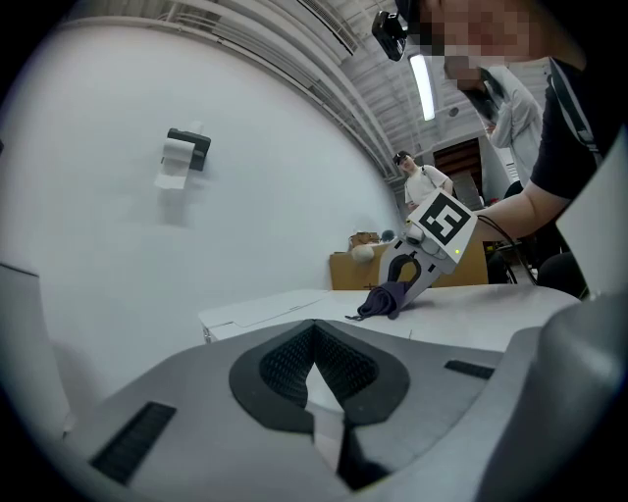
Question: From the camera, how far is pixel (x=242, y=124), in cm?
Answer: Approx. 62.4cm.

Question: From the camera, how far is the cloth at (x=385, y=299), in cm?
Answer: Approx. 21.3cm.

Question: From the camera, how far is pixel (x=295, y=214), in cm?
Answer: Approx. 81.1cm.

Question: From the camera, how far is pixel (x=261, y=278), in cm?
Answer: Approx. 60.0cm.

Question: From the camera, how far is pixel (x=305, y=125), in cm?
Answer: Approx. 106.9cm.

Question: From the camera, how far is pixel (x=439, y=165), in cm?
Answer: Approx. 244.2cm.

